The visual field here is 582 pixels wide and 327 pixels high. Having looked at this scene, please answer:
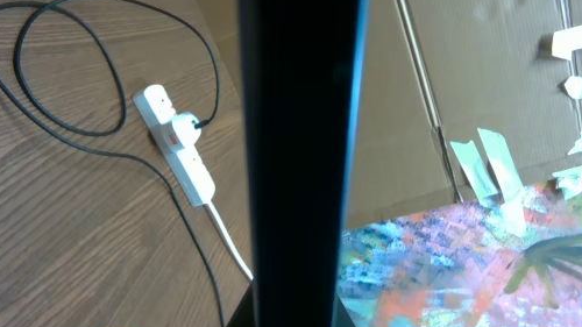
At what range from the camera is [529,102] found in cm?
85.8

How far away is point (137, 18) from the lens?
63.8 cm

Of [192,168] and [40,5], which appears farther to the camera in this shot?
[192,168]

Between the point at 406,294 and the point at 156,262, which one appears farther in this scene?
the point at 406,294

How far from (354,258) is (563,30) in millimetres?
763

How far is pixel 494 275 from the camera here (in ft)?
3.496

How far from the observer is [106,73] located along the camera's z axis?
0.528 metres

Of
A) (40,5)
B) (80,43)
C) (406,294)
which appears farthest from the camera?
(406,294)

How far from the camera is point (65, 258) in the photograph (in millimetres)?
394

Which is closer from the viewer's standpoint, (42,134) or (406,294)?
(42,134)

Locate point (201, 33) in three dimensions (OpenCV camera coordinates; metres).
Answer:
(-0.205, -0.299, 0.866)

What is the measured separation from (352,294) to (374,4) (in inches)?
32.80

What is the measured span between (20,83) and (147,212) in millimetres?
217

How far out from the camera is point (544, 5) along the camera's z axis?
2.546 feet

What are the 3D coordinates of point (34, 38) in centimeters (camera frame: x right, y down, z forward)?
(-29.5, -14.3, 43.2)

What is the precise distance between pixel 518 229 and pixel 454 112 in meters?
0.383

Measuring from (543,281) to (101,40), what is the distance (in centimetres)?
121.2

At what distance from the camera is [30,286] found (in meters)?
0.353

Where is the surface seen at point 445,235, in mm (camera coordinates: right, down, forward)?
(425, 199, 1039)

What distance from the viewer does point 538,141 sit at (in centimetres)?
88.8

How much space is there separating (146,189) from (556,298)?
1.149 metres

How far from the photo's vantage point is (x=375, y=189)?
100.7 centimetres

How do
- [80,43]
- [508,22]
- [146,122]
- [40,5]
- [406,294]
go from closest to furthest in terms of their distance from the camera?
1. [40,5]
2. [80,43]
3. [146,122]
4. [508,22]
5. [406,294]
